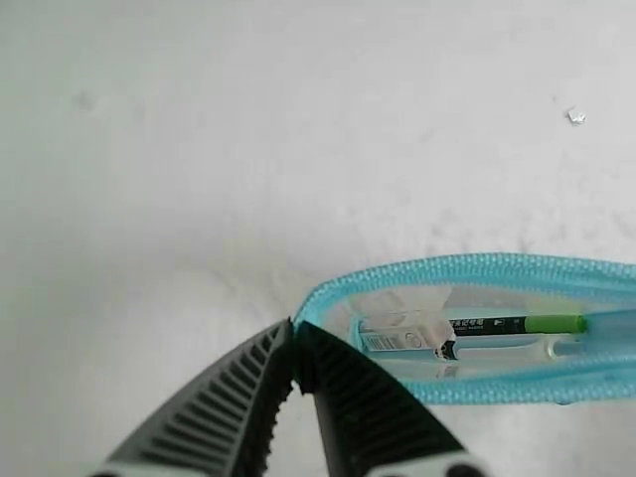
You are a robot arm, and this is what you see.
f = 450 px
Looking at this photo, what's the depth of the point at (266, 40) (cm)? Roughly is fine. Answer: approx. 32 cm
The point at (147, 42) is less than 14 cm from camera, true? Answer: no
Has the point at (443, 113) got more than 20 cm of space between it and the camera? Answer: yes
I'm wondering how far the point at (22, 265) is from the point at (80, 298). Report lengths in cm. Roughly is fine. Answer: approx. 5 cm
